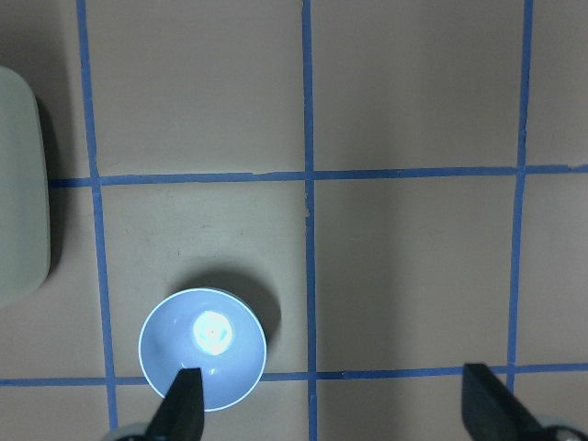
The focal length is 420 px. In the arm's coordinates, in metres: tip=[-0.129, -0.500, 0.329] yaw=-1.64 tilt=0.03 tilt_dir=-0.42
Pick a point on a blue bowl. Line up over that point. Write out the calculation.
Blue bowl: pixel (202, 349)
Spot straight below the gripper: (305, 248)
Gap right in the image ≈ -0.121 m
Gap up in the image ≈ -0.118 m
Image right, in the arm's axes = (cos(yaw), sin(yaw)) = (cos(-1.64), sin(-1.64)) = (-0.069, -0.998)
Image up, in the arm's axes = (-sin(yaw), cos(yaw)) = (0.998, -0.069)
Move = gap right × image right + gap up × image up = -0.121 × (-0.069, -0.998) + (-0.118) × (0.998, -0.069) = (-0.109, 0.129) m
Goal = tip + move = (-0.129, -0.500) + (-0.109, 0.129) = (-0.238, -0.371) m
Distance to move = √((-0.109)² + 0.129²) = 0.169 m
Lined up before moving (within 0.02 m)? 0.169 ≥ 0.02, so no
